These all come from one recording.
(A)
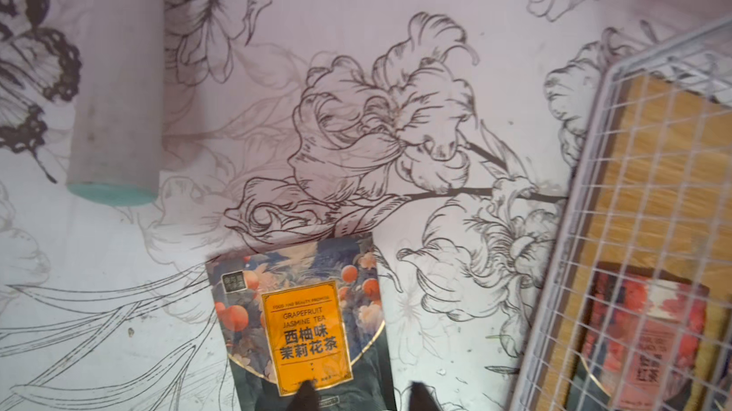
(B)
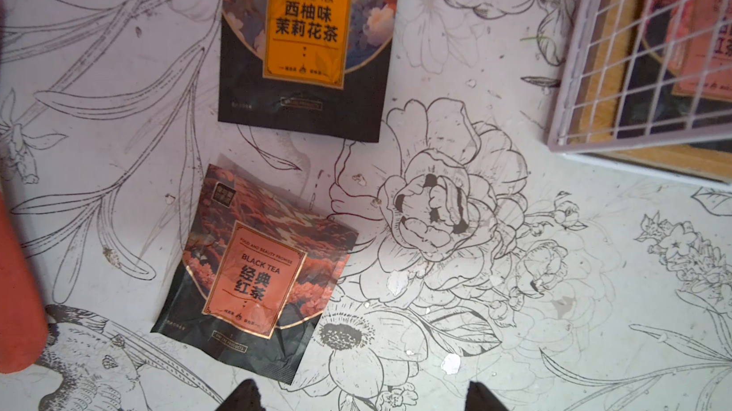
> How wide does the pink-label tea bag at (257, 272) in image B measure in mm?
75 millimeters
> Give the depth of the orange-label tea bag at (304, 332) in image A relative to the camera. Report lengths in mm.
145 millimeters
